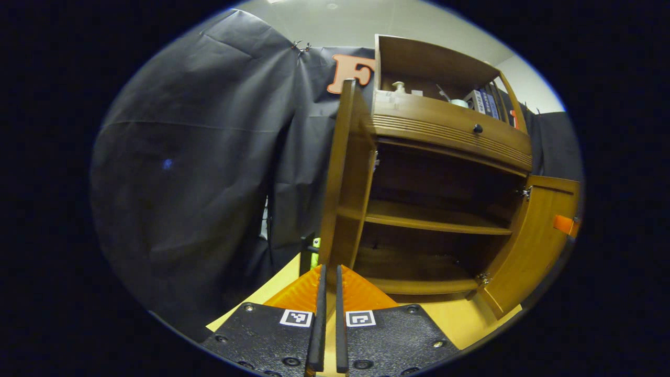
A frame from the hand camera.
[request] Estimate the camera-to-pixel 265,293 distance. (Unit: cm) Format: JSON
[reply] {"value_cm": 44.3}
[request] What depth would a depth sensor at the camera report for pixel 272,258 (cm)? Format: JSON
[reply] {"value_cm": 72.9}
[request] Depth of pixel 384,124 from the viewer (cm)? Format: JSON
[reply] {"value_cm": 33.7}
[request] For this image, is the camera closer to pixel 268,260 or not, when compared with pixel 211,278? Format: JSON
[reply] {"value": false}
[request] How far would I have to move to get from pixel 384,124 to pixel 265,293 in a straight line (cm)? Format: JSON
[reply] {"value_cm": 68.1}
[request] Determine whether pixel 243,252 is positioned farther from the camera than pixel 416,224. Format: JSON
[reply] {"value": true}
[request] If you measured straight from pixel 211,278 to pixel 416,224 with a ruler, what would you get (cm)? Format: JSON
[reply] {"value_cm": 68.9}
